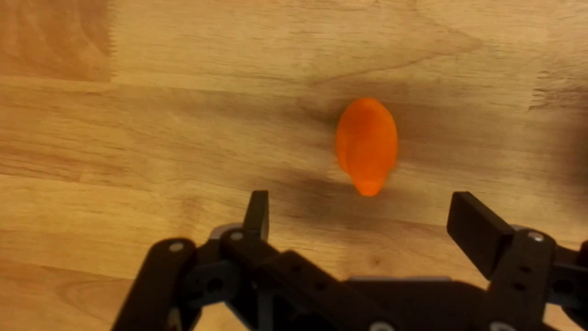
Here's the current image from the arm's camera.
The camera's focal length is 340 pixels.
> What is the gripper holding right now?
Nothing
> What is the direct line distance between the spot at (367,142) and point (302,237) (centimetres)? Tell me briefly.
Roughly 9.3 cm in a straight line.
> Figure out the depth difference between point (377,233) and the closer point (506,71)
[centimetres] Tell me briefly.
Around 3.5 cm deeper.
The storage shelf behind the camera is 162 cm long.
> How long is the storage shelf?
The storage shelf is 162 cm long.
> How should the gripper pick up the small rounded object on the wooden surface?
Gently, across its narrower sides
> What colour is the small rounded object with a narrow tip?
The small rounded object is orange.
